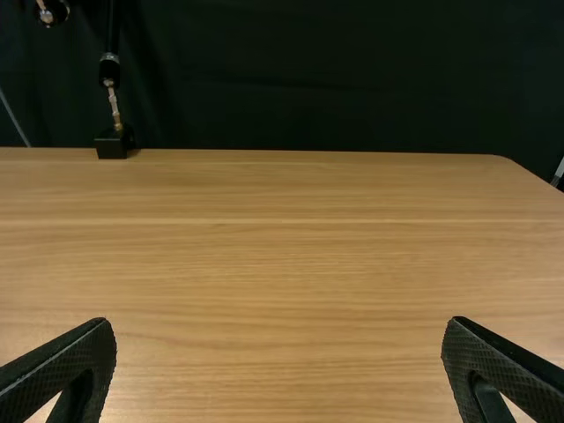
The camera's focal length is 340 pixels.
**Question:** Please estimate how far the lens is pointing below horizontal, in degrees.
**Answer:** About 32 deg.

